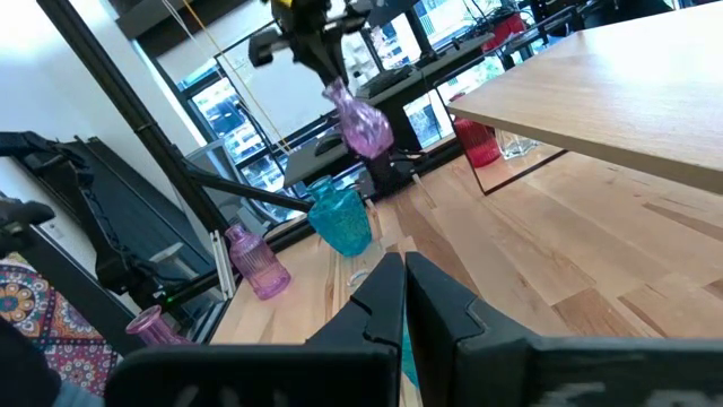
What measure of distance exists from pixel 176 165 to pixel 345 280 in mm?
432

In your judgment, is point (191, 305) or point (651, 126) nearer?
point (651, 126)

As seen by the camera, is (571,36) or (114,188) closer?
(571,36)

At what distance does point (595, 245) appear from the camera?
344mm

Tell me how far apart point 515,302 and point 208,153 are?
1.967 m

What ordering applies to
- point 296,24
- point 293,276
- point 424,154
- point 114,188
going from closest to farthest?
point 296,24 < point 293,276 < point 424,154 < point 114,188

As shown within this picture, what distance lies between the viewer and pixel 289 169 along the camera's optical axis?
132.3 cm

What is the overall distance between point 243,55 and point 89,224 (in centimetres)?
280.0

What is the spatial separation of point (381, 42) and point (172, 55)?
1.812 m

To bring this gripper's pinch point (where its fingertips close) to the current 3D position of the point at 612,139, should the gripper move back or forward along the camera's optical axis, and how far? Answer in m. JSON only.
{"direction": "forward", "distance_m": 0.088}

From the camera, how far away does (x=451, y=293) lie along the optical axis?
7.6 centimetres

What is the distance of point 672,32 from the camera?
0.972 ft

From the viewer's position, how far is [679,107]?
0.625ft

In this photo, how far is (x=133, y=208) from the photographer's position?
10.093 feet

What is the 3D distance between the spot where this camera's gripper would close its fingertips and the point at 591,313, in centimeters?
25.0

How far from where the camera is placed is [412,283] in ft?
0.279

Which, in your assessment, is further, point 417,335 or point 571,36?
point 571,36

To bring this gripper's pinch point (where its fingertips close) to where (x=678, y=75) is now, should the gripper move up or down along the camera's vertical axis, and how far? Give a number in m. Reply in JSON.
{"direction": "up", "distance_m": 0.098}

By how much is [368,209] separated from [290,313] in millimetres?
286

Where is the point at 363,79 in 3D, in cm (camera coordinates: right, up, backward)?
(-5.1, 108.2, -319.8)

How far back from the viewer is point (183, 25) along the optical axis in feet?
9.950

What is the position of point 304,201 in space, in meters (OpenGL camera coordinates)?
(-0.135, 0.004, -0.771)

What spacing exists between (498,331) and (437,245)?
0.435m

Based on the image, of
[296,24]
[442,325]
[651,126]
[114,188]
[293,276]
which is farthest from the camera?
[114,188]

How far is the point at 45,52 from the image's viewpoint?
277.2 centimetres

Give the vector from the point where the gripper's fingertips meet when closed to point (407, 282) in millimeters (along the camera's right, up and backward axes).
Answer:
(-2, 0, 24)

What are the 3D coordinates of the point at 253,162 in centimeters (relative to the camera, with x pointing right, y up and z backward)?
(-110.1, 39.6, -349.6)
